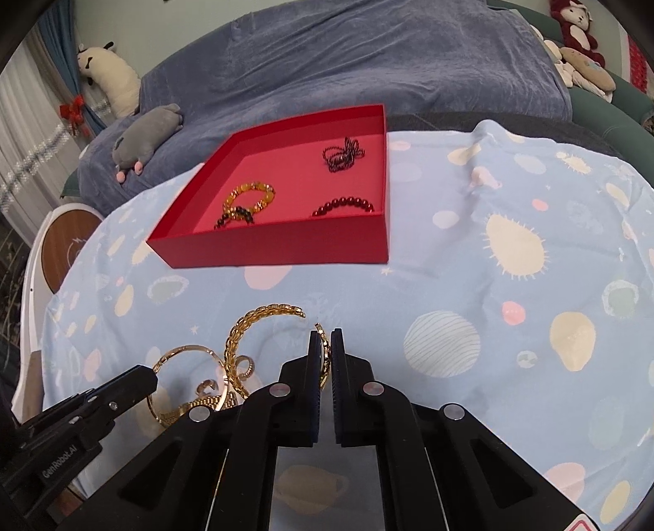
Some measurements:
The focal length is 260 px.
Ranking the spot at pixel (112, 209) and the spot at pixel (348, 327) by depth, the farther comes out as the spot at pixel (112, 209).
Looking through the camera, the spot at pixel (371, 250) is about 0.186 metres away.
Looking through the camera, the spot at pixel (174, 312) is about 0.222 metres away.
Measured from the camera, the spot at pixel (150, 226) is 0.361 metres away.
